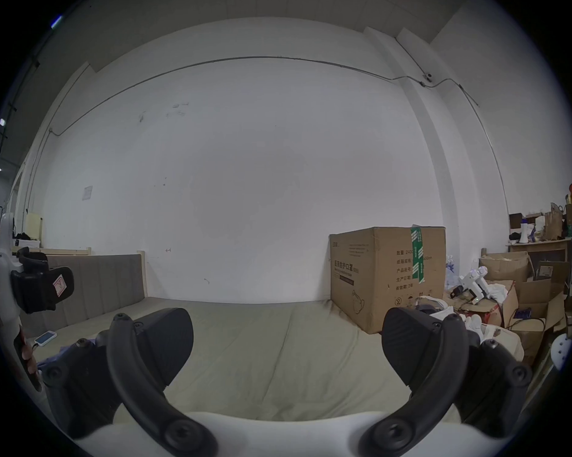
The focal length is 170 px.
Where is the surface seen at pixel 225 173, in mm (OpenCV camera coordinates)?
(-473, -433, 1270)

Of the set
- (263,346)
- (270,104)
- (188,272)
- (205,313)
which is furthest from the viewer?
(270,104)

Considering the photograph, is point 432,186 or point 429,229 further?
point 432,186

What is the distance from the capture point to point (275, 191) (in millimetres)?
1292

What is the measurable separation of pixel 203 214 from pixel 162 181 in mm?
524

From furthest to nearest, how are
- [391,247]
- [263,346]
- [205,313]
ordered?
[205,313] > [391,247] > [263,346]

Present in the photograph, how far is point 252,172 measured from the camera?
129.0 centimetres

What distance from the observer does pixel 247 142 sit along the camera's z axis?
4.313 ft

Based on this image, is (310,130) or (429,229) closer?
(429,229)

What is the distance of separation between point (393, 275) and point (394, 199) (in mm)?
1017

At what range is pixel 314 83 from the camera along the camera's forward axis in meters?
1.47

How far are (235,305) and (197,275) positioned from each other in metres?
0.37

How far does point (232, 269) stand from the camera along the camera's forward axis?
1.20 metres

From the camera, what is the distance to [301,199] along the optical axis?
1.30 m

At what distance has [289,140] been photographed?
134.8cm

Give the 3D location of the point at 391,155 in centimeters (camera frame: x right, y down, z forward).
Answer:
(106.6, -73.7, 144.9)

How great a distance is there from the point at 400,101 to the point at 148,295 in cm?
359.7

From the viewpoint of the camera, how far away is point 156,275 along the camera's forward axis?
3.688ft

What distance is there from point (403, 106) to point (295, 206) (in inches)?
83.82

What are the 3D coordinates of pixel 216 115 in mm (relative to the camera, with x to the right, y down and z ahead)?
(-649, -1062, 1319)

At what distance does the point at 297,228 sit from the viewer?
1279 mm

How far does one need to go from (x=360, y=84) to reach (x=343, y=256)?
6.987 feet

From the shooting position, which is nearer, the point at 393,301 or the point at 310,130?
the point at 393,301
